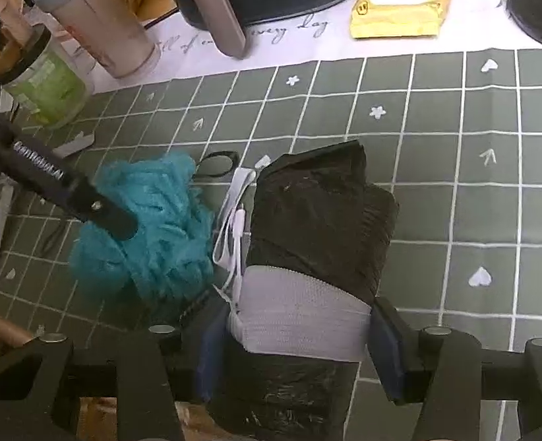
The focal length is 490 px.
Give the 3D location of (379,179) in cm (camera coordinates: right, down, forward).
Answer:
(8.3, -3.1, 37.5)

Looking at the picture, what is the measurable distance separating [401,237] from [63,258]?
0.343m

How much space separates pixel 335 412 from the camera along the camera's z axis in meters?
0.127

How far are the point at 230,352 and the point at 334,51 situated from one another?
0.413 meters

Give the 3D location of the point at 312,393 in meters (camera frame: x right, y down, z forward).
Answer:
(0.011, 0.046, 0.125)

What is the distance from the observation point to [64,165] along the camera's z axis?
29.1 centimetres

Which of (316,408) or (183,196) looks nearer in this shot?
(316,408)

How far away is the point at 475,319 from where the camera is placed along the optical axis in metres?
0.290

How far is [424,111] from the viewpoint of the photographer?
0.391m

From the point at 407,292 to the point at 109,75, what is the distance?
1.712 feet

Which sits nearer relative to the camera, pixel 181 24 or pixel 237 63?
pixel 237 63

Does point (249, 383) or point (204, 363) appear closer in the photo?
point (204, 363)

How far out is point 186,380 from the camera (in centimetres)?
9.7

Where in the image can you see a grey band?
(307,313)

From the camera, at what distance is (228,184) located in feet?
1.447

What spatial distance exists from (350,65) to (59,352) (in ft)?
1.390

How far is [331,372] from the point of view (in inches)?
4.92

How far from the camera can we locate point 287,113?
1.496ft
